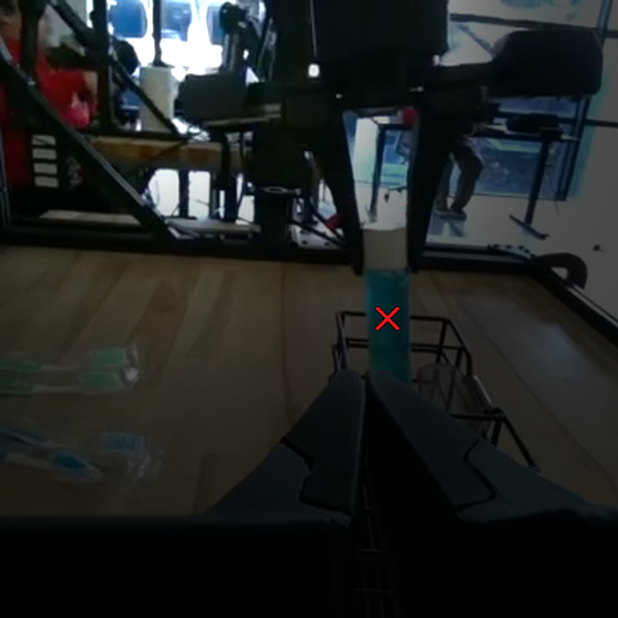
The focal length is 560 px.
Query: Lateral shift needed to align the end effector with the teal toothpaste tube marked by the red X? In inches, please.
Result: Right by 0.8 in.
